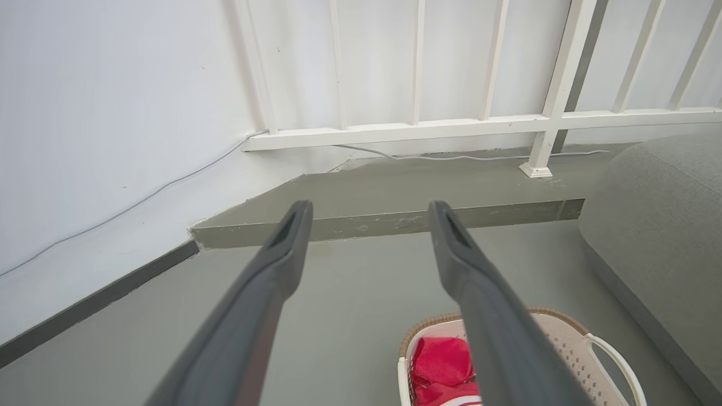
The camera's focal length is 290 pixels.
Point [62, 37] or point [612, 169]: which one is nearer the camera?
A: point [612, 169]
B: point [62, 37]
Answer: B
Depth of point [358, 184] from the viewer?
A: 3.97 meters
B: 0.91 meters
C: 1.90 meters
Answer: B
does point [627, 282] exceed 1 meter in distance from the camera
A: No
B: Yes
Answer: A
what is distance of point [241, 169] to the camera
A: 0.47 meters
B: 0.81 meters
Answer: B
How far back from the lens is point [384, 109]?
A: 1.66 meters
B: 2.77 meters
C: 1.00 meters
Answer: C
Depth to point [594, 232], please.
A: 0.29 meters
B: 0.59 meters
Answer: B
